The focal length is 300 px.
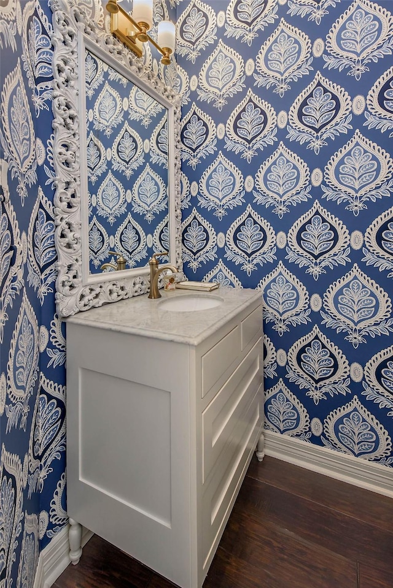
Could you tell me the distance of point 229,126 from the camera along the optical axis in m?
1.63

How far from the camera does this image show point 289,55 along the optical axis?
1.45m

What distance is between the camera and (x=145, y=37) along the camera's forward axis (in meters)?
1.26

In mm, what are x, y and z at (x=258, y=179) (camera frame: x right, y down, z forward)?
(322, -590, 1575)

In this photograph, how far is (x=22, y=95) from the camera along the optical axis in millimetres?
819

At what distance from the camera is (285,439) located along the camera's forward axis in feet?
5.33

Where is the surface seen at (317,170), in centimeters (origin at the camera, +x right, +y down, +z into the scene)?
(57, -58, 143)

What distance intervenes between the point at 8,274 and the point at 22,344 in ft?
0.68

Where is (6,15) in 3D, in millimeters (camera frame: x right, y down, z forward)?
(-422, -619, 676)

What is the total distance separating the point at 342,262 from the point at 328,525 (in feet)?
3.65

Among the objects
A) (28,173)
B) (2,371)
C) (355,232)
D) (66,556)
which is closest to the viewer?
(2,371)

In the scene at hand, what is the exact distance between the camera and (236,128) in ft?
5.29

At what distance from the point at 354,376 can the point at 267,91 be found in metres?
1.46

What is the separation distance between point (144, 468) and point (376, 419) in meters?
1.11

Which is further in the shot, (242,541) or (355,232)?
(355,232)

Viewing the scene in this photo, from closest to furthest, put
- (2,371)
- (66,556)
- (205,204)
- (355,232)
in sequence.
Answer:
(2,371) → (66,556) → (355,232) → (205,204)

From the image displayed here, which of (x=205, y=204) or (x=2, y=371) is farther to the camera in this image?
(x=205, y=204)

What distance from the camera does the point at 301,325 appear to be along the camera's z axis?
1549 millimetres

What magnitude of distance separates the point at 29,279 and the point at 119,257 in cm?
49

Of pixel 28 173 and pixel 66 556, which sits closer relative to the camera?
pixel 28 173

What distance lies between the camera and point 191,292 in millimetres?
1524

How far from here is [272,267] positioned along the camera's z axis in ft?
5.20

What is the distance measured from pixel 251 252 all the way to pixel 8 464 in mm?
1332
